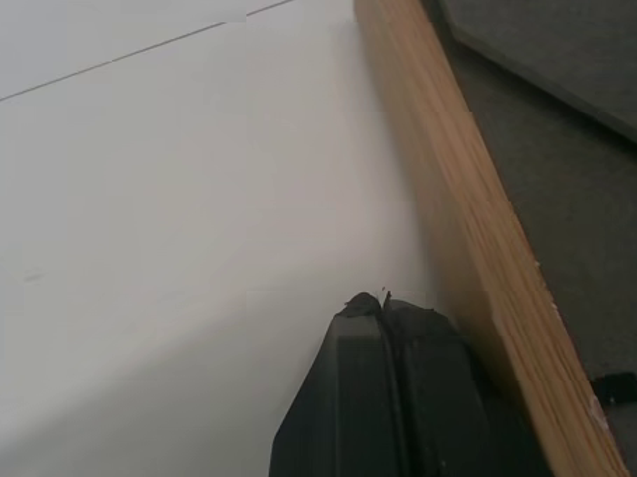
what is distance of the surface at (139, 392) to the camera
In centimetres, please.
10.4 cm
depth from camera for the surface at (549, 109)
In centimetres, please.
11.6 cm
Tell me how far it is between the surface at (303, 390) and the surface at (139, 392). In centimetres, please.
4.5 cm
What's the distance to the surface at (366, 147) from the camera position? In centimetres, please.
13.7 cm
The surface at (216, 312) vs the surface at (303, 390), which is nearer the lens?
the surface at (303, 390)
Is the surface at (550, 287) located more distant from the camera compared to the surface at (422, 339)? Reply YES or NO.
YES
